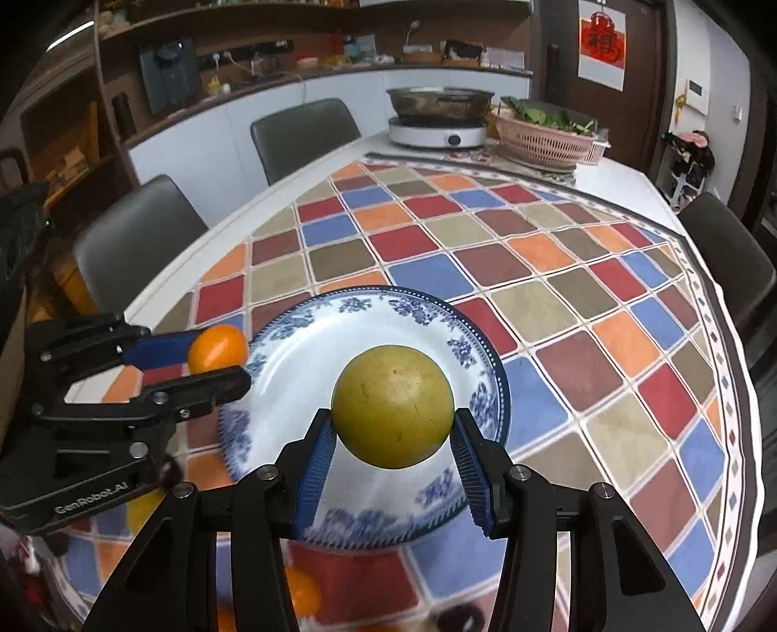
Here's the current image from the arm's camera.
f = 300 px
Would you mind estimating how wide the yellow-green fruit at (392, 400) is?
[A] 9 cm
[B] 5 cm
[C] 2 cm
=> B
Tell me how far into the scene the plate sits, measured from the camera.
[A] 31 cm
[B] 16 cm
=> B
